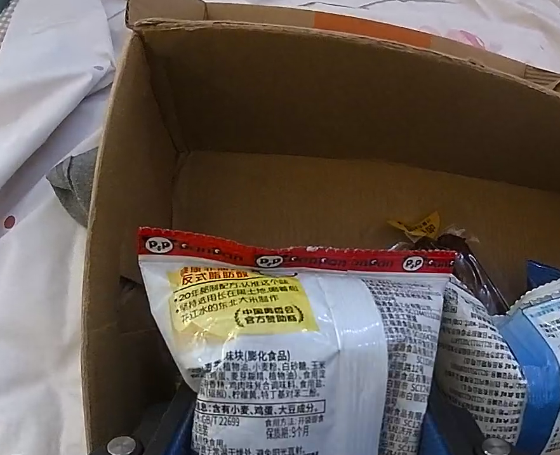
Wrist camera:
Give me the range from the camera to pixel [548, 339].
That's 12.2 cm.
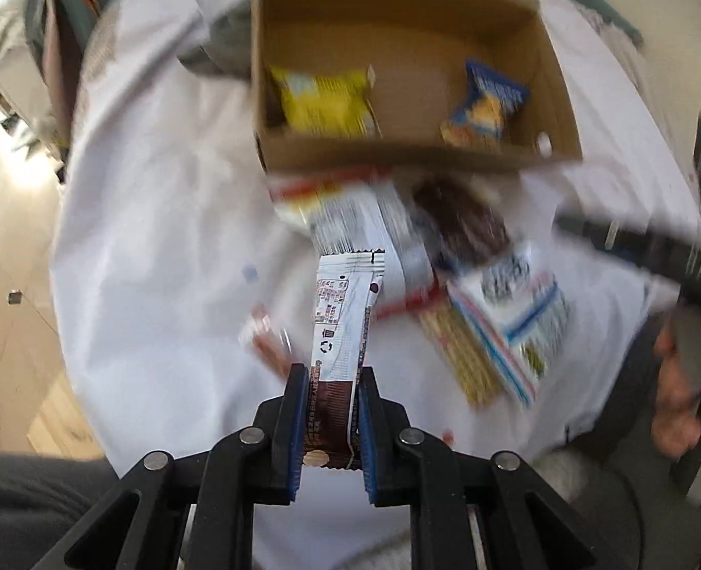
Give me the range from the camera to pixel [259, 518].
That's 16.3 cm.
